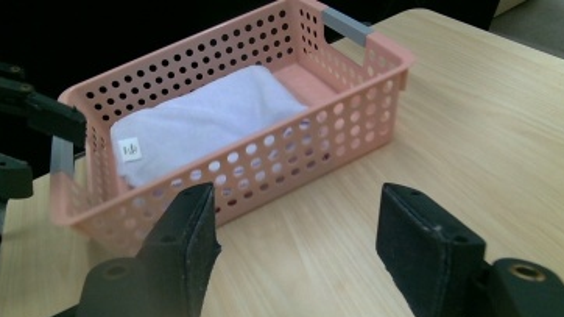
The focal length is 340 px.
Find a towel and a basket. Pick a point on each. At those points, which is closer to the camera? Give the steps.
Towel: pixel (167, 135), depth ≈ 34.7 cm
Basket: pixel (278, 152), depth ≈ 26.8 cm
Compare the depths: 26.8 < 34.7
Closer to the camera: basket
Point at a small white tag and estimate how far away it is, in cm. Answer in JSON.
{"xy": [128, 144], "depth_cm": 35.1}
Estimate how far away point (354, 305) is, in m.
0.23
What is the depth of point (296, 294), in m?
0.24
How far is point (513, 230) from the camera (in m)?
0.24
